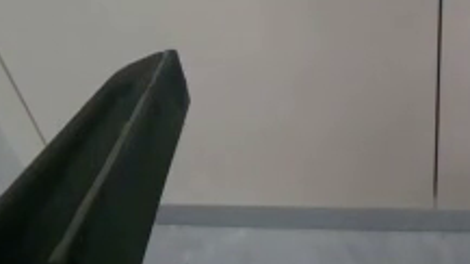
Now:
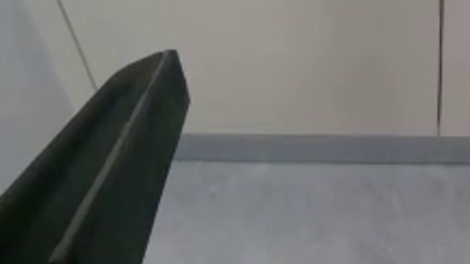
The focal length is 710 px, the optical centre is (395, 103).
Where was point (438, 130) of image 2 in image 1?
[435, 204]
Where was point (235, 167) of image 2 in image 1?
[212, 233]
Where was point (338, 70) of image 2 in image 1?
[323, 143]
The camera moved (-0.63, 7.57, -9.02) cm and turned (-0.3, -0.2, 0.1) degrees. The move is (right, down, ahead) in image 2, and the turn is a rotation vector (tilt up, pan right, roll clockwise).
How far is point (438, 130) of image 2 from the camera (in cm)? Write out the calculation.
Same point in image 1: (435, 204)
Lens distortion: small
With the camera's turn undone = (435, 204) rotated by (0.3, 0.2, -0.1) degrees = (438, 200)
Disparity in y = 200 - 130 = 70 px
Pixels from centre = 200 - 103 = 97 px
Depth = (focal length * move down - pixels from centre * move ahead) / disparity = (710 * 7.57 - 97 * (-9.02)) / 70 = (5374.7 - (-874.94)) / 70 = 6249.64 / 70 = 89.3 cm
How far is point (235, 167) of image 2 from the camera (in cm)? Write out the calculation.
Same point in image 1: (212, 233)
Lens distortion: small
With the camera's turn undone = (212, 233) rotated by (0.3, 0.2, -0.1) degrees = (215, 229)
Disparity in y = 229 - 167 = 62 px
Pixels from centre = 229 - 103 = 126 px
Depth = (focal length * move down - pixels from centre * move ahead) / disparity = (710 * 7.57 - 126 * (-9.02)) / 62 = (5374.7 - (-1136.52)) / 62 = 6511.22 / 62 = 105.0 cm
